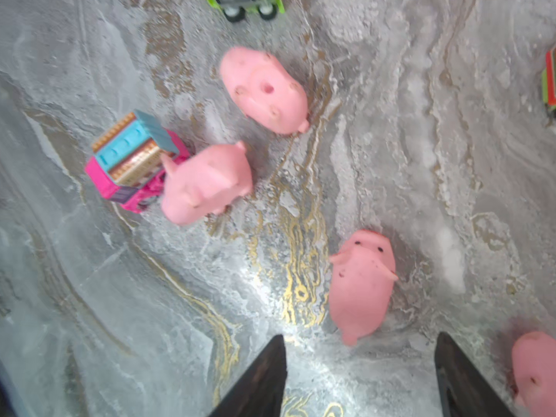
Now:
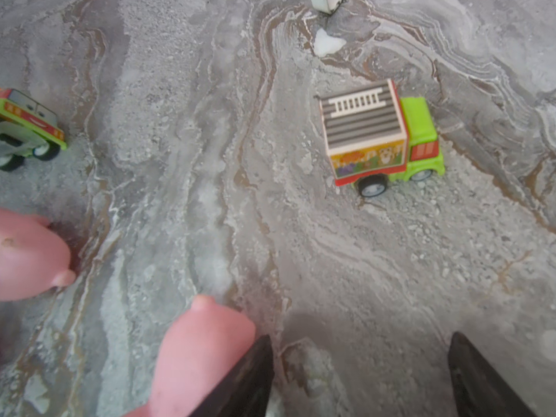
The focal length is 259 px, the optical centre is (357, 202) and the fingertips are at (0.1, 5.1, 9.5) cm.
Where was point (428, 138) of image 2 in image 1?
out of view
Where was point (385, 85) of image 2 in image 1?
out of view
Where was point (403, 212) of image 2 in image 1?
out of view
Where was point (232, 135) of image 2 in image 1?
[438, 35]
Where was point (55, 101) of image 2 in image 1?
out of view
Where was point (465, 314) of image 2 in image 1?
out of view
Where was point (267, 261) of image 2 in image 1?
[465, 151]
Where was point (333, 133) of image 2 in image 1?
out of view
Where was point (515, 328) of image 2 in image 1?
out of view
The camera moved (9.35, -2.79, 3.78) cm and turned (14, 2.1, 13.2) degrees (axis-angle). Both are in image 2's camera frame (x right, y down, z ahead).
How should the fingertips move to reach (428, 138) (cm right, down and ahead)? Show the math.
Match in image 1: out of view, so can't triangulate
Depth by eye ≈ 9.8 cm
Right of the camera = (x - centre x) × depth / focal length = (428 - 357) × 9.8 / 259 = 2.7 cm
Down from the camera = (y - centre y) × depth / focal length = (138 - 202) × 9.8 / 259 = -2.4 cm
Offset = (right, down, depth) - fingertips = (2.7, -2.4, 9.8) - (0.1, 5.1, 9.5) = (2.6, -7.5, 0.3) cm
Is that point where the fingertips would close? no
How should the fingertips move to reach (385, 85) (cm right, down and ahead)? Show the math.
Match in image 1: out of view, so can't triangulate
Depth by eye ≈ 9.7 cm
Right of the camera ≈ 1.0 cm
Down from the camera ≈ -4.1 cm
Offset = (right, down, depth) - fingertips = (1.0, -4.1, 9.7) - (0.1, 5.1, 9.5) = (0.9, -9.2, 0.2) cm
Is that point where the fingertips would close? no
